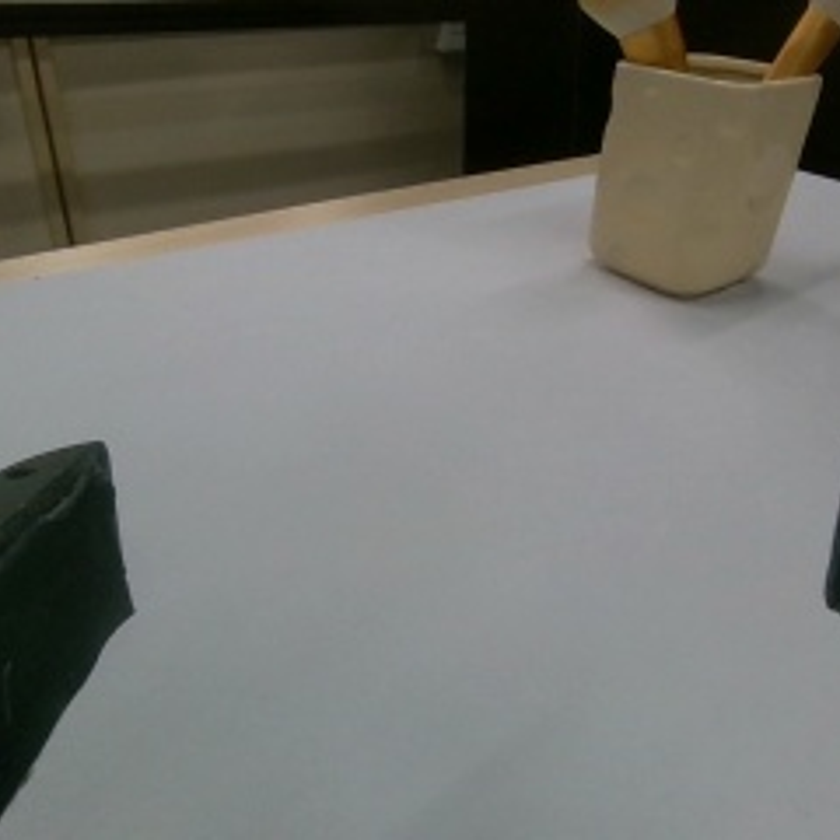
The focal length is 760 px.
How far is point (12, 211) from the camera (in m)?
1.356
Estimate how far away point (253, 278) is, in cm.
40.7
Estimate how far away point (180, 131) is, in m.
1.472
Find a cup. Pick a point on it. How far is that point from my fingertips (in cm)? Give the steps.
Where the fingertips would meet: pixel (464, 471), depth ≈ 11.4 cm
Cup: pixel (705, 131), depth ≈ 35.8 cm
Forward = object depth - fingertip depth = 35.8 - 11.4 = 24.4 cm
Right of the fingertips ≈ 13.5 cm
Down from the fingertips ≈ -14.5 cm
Distance = √(forward² + right² + down²) = √(24.4² + 13.5² + (-14.5)²) = 31.4 cm
